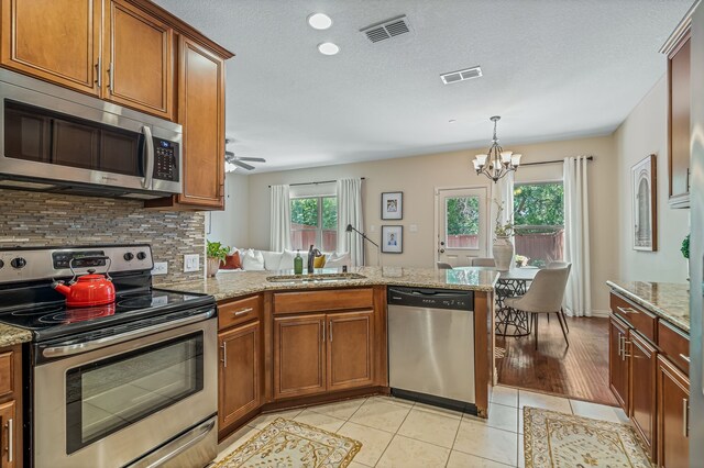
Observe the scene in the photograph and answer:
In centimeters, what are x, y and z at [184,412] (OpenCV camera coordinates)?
(-79, 84, 164)

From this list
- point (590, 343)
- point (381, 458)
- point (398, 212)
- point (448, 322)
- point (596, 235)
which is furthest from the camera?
point (398, 212)

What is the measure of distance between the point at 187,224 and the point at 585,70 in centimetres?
348

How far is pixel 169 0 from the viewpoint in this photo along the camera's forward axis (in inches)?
84.7

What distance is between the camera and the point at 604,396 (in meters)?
2.51

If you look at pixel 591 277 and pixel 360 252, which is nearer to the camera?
pixel 591 277

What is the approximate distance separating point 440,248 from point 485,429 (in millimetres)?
3993

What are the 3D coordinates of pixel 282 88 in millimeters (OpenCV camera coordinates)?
(-682, -1424, 3404)

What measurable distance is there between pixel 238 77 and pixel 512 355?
3695mm

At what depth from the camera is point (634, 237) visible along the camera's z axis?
3953 mm

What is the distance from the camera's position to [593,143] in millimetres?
4922

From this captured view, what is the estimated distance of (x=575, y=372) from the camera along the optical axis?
2.95 meters

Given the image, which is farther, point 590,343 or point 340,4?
point 590,343

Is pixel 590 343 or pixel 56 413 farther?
pixel 590 343

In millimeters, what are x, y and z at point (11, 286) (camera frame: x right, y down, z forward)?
(-1467, 225, 1502)

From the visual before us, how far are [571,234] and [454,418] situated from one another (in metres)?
3.89

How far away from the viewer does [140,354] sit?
4.76 feet

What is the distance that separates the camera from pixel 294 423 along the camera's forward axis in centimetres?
217

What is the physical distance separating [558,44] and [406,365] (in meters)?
2.60

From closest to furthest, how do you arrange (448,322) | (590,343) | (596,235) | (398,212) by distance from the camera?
(448,322), (590,343), (596,235), (398,212)

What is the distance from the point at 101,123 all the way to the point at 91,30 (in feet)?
1.39

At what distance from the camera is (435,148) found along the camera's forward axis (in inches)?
223

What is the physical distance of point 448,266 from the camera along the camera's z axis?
4.65m
